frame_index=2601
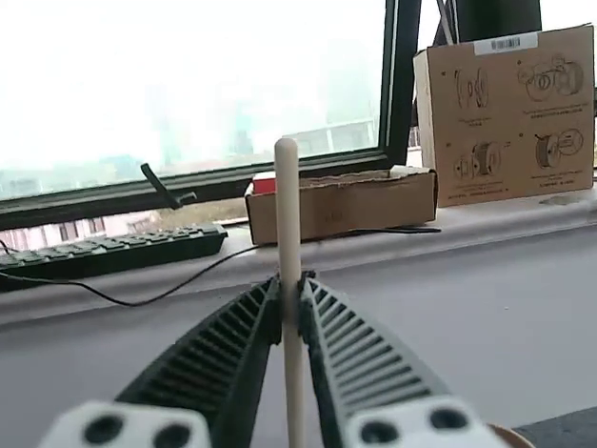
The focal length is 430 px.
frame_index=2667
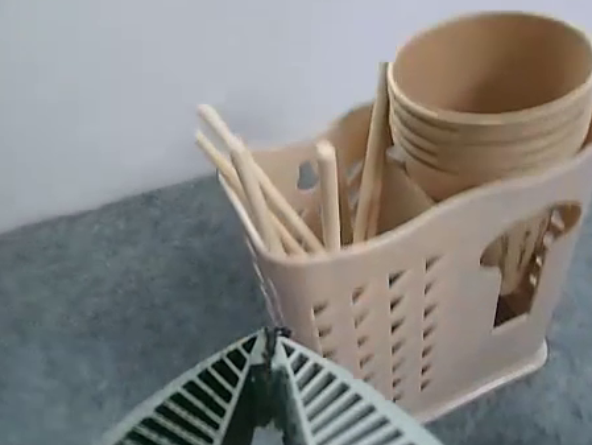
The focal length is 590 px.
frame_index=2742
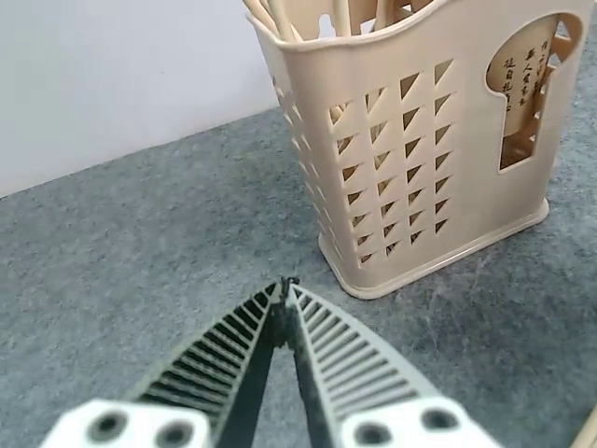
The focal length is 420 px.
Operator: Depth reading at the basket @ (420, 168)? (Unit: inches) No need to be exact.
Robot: 8 inches.
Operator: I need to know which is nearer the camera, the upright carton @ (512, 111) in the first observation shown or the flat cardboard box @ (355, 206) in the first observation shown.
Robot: The flat cardboard box.
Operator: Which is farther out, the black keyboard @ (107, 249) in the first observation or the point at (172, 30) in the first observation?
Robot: The point at (172, 30) in the first observation.
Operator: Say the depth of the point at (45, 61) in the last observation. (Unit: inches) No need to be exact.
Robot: 16 inches.
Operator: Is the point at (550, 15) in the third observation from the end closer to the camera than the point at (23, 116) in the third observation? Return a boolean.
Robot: False
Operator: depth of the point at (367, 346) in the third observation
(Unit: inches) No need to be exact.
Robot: 4 inches.
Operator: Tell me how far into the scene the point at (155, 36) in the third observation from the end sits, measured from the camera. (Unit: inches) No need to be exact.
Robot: 27 inches.
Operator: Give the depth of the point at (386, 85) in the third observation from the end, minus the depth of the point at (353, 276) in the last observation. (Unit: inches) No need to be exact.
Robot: 20 inches.
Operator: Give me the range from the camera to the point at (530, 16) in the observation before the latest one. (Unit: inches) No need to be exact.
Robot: 9 inches.
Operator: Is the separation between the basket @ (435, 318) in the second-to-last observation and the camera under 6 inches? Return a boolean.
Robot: False
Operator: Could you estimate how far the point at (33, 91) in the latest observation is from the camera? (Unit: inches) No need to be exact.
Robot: 16 inches.
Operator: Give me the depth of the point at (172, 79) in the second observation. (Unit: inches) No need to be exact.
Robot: 18 inches.
